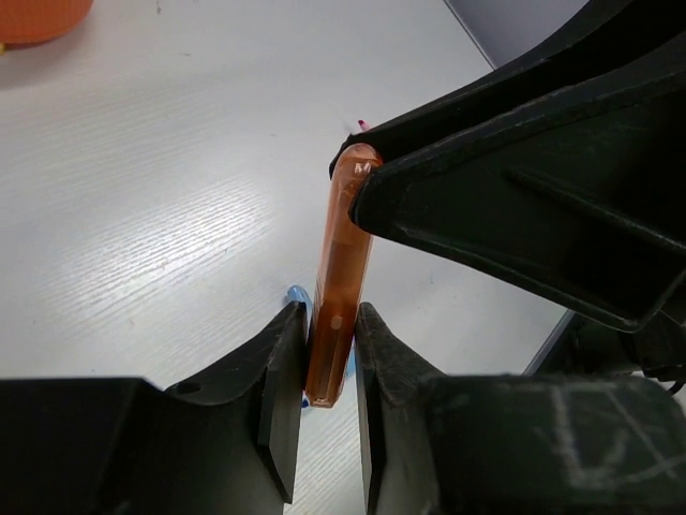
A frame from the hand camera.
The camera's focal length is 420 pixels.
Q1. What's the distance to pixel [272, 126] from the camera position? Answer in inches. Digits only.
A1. 16

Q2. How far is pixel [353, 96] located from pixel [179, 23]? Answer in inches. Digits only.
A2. 7

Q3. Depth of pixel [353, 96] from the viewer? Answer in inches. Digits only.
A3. 19

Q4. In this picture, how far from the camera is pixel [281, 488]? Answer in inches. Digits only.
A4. 3

